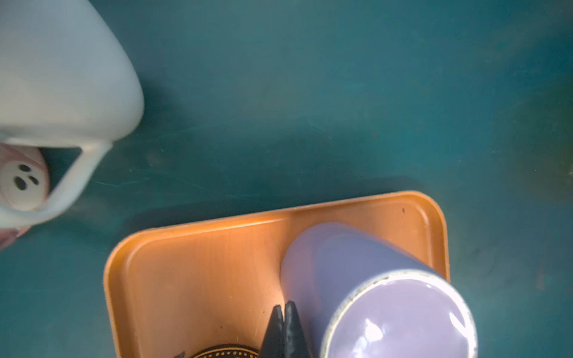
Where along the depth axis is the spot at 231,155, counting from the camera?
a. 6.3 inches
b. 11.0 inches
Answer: a
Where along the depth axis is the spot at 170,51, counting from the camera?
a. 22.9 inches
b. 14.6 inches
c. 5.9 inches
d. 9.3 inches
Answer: c
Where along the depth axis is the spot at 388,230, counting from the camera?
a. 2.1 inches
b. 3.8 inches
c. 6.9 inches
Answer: c
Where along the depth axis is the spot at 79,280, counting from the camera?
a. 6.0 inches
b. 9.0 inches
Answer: a
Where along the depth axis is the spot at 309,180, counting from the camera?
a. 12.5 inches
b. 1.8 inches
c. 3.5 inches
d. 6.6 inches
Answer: d
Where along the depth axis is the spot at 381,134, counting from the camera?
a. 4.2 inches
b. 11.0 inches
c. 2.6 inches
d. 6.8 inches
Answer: d
